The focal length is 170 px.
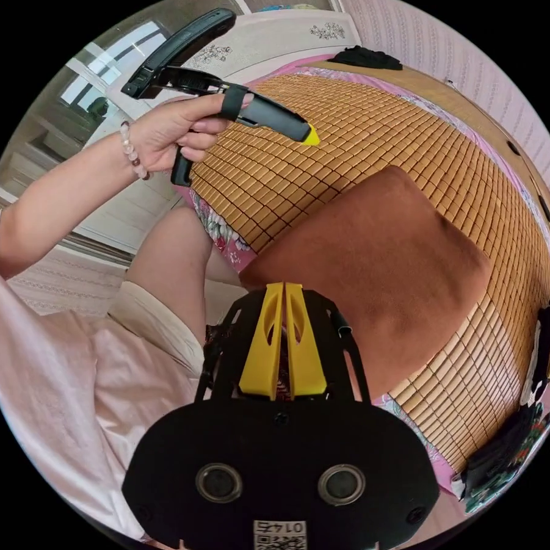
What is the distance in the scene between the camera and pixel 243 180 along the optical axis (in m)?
0.38

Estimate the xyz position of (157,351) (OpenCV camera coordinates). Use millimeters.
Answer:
(-181, 114, 211)

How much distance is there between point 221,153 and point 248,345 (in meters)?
0.56

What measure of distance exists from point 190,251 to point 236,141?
0.38 metres

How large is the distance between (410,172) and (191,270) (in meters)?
0.54

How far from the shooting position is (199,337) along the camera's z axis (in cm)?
31.2

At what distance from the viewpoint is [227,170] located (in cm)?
40.4

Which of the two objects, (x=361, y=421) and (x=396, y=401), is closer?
(x=361, y=421)

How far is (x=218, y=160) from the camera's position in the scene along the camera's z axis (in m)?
0.43

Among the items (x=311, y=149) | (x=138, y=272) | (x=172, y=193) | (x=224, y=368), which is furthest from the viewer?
(x=172, y=193)

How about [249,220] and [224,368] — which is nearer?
[224,368]

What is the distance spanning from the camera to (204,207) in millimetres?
408

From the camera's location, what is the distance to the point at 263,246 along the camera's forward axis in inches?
12.65

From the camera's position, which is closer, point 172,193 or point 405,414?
point 405,414

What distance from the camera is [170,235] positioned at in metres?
0.34

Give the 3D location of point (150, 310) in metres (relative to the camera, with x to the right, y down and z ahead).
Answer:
(-0.216, 0.058, 0.249)

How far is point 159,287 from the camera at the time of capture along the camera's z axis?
0.912 ft

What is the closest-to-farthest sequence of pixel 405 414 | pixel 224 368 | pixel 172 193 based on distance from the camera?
pixel 224 368, pixel 405 414, pixel 172 193

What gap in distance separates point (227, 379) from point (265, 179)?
15.54 inches

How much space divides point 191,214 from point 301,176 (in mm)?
284

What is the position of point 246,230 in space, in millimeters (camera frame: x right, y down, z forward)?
(-58, -90, 338)

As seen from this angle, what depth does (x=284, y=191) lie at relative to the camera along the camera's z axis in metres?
0.34

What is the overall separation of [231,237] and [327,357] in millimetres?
333
